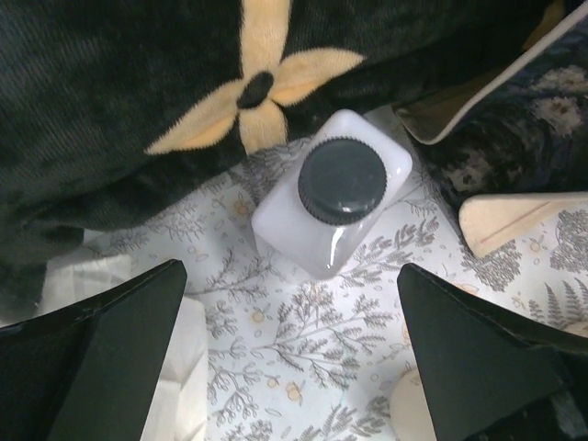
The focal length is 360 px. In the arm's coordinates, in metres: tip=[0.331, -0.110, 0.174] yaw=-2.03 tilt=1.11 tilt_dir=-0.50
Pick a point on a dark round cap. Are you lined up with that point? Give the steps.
Dark round cap: pixel (342, 179)
Going straight down, the gripper lands at: (276, 291)
Offset right in the image ≈ 0.020 m
Offset up in the image ≈ 0.034 m
Image right, in the arm's axes = (cos(yaw), sin(yaw)) = (cos(-2.03), sin(-2.03)) = (-0.443, -0.896)
Image up, in the arm's axes = (-sin(yaw), cos(yaw)) = (0.896, -0.443)
Move = offset right * image right + offset up * image up = 0.020 * (-0.443, -0.896) + 0.034 * (0.896, -0.443) = (0.022, -0.033) m
Target = tip + move = (0.331, -0.110) + (0.022, -0.033) = (0.353, -0.143) m
Length of the move = sqrt(0.022^2 + (-0.033)^2) = 0.040 m
Lined up (within 0.02 m)? 0.040 >= 0.02, so no
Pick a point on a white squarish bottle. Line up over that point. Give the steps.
White squarish bottle: pixel (317, 215)
Going straight down, the gripper lands at: (276, 291)
Offset right in the image ≈ 0.011 m
Offset up in the image ≈ 0.021 m
Image right, in the arm's axes = (cos(yaw), sin(yaw)) = (cos(-2.03), sin(-2.03)) = (-0.443, -0.896)
Image up, in the arm's axes = (-sin(yaw), cos(yaw)) = (0.896, -0.443)
Move = offset right * image right + offset up * image up = 0.011 * (-0.443, -0.896) + 0.021 * (0.896, -0.443) = (0.014, -0.019) m
Target = tip + move = (0.331, -0.110) + (0.014, -0.019) = (0.345, -0.129) m
Length of the move = sqrt(0.014^2 + (-0.019)^2) = 0.024 m
Already lined up (within 0.02 m)? 0.024 >= 0.02, so no
